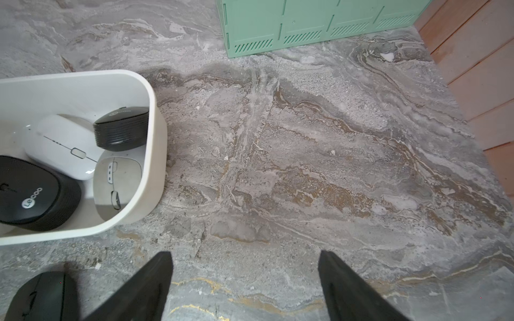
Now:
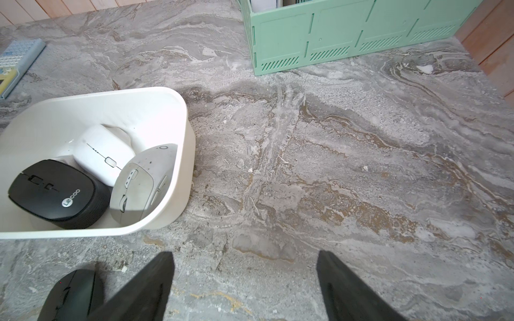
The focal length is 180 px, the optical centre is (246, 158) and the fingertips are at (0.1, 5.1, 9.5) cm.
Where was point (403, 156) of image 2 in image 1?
[365, 140]
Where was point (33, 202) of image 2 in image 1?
out of view
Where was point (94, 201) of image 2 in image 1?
[61, 198]
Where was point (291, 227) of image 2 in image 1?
[266, 211]
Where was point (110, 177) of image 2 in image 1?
[78, 170]
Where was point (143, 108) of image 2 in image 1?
[104, 94]
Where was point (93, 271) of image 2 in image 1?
[62, 272]
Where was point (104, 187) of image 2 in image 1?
[71, 181]
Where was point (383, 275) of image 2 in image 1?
[344, 246]
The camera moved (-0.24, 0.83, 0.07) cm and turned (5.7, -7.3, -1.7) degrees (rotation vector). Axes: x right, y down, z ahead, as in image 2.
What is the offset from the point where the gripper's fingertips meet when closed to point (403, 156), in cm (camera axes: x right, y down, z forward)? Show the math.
Same point in image 1: (365, 140)
Lens distortion: small
Without the rotation = (365, 140) rotated by (-5.7, 7.3, 1.7) degrees = (401, 161)
Disparity in y = 161 - 156 = 5 px, too small to triangulate
Depth by eye ≈ 22.5 cm
Right of the camera ≈ 19.7 cm
Down from the camera ≈ -0.1 cm
From the fingertips = (right, down, depth) - fingertips = (19.7, -0.1, 22.5) - (0.1, 5.1, 9.5) = (19.6, -5.2, 13.0) cm
Between the fingers? no
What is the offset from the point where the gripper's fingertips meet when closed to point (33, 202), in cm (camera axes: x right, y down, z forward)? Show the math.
Same point in image 1: out of view, so can't triangulate
Depth by eye ≈ 20.2 cm
Right of the camera ≈ -24.0 cm
Down from the camera ≈ 4.7 cm
From the fingertips = (right, down, depth) - fingertips = (-24.0, 4.7, 20.2) - (0.1, 5.1, 9.5) = (-24.1, -0.4, 10.7) cm
Between the fingers? no
